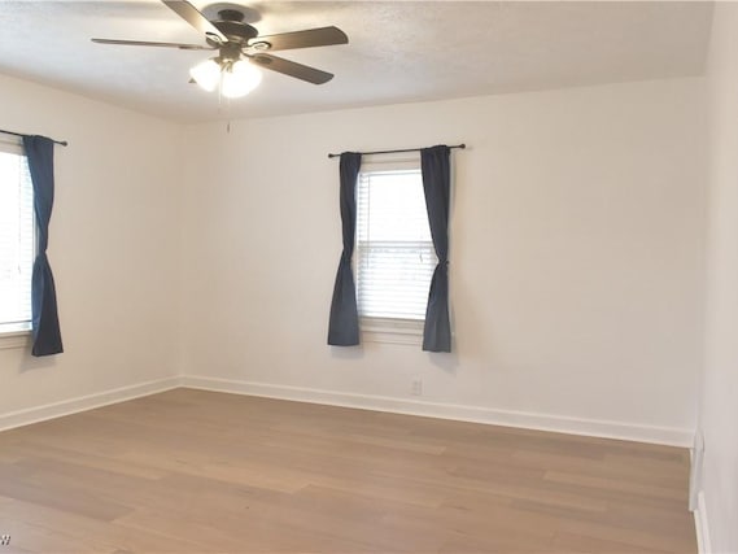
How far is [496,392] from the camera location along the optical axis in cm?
490

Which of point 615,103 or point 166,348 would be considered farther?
point 166,348

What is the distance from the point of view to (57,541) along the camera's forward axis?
2.71 meters

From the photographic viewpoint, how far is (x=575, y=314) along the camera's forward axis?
4.65 metres

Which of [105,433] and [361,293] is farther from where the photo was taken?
[361,293]

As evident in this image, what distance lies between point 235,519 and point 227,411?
7.22ft

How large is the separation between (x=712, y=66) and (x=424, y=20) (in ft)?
5.09

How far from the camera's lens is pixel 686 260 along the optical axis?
4.35m

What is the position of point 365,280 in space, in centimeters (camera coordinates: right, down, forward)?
(-3, 3, 537)

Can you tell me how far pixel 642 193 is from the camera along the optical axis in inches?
175

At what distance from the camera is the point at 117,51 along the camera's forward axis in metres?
3.91

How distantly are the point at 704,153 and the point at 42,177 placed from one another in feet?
15.2

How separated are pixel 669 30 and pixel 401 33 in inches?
56.5

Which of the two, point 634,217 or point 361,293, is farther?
point 361,293

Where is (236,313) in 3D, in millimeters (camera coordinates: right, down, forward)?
(-1234, 338, 5908)

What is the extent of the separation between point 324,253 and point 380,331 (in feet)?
2.73

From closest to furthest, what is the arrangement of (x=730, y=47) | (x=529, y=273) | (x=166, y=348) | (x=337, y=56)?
(x=730, y=47), (x=337, y=56), (x=529, y=273), (x=166, y=348)

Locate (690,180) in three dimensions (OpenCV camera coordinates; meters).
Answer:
(2.15, -0.64, 4.31)

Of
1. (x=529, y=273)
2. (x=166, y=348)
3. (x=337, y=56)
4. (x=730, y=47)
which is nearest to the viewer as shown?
(x=730, y=47)

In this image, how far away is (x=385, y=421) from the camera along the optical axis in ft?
16.2

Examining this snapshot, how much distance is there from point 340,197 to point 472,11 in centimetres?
236

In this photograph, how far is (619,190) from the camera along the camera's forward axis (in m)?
4.50

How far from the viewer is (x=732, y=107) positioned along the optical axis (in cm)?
227
